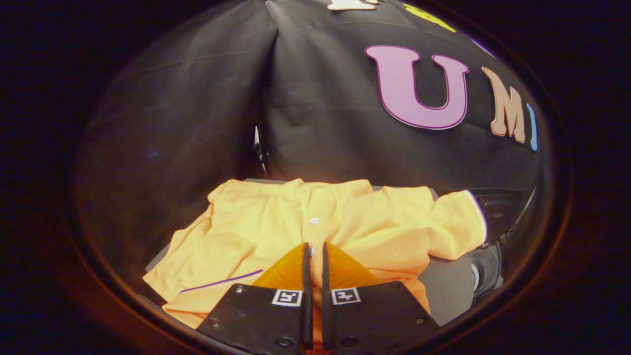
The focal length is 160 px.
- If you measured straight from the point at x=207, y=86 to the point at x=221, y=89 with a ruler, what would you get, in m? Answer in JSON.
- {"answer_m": 0.043}
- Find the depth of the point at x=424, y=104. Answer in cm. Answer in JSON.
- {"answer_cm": 31.4}
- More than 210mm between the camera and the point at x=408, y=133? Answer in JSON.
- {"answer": true}
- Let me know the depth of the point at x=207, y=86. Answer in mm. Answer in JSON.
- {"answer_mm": 228}
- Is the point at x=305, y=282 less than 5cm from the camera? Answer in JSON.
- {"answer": false}
